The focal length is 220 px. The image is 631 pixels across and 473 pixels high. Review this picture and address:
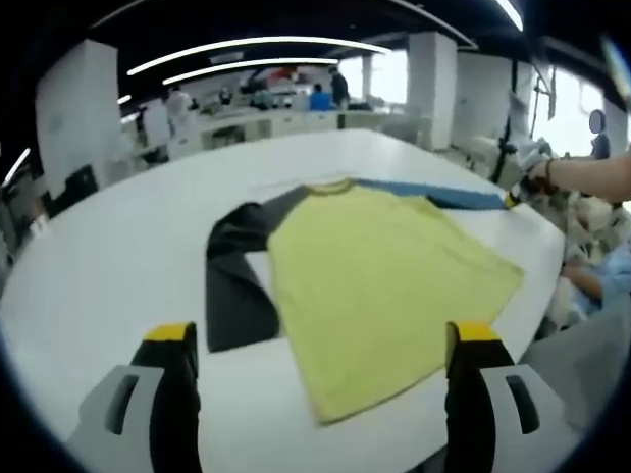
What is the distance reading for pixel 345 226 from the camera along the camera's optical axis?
0.36 metres

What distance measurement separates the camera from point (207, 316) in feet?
0.74

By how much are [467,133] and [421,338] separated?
5083mm

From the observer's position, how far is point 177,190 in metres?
0.54

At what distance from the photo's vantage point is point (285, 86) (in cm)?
487.2

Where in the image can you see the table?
(118, 239)

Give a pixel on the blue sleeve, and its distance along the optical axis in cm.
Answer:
(434, 195), 45.4 cm

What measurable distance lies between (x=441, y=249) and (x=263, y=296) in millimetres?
277

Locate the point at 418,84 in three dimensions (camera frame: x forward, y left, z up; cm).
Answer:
(331.5, -213.7, 318.2)

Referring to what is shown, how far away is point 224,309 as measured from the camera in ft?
0.77

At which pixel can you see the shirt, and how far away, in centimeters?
(378, 274), 27.4 centimeters

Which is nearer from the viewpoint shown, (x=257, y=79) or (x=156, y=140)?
(x=156, y=140)

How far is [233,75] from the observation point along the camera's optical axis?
4375mm

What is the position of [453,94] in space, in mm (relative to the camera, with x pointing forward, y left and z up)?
(3106, -2867, 2970)

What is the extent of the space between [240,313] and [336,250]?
0.16 metres

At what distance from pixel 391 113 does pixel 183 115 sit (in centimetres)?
261.2

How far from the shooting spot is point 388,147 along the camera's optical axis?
0.82m

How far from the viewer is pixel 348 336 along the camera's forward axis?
0.681 feet

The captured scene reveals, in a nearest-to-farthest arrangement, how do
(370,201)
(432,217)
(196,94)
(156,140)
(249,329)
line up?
(249,329), (432,217), (370,201), (156,140), (196,94)

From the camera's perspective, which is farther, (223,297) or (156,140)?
(156,140)

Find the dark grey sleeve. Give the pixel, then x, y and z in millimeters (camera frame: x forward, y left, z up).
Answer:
[233, 290], at (255, 103, -68)
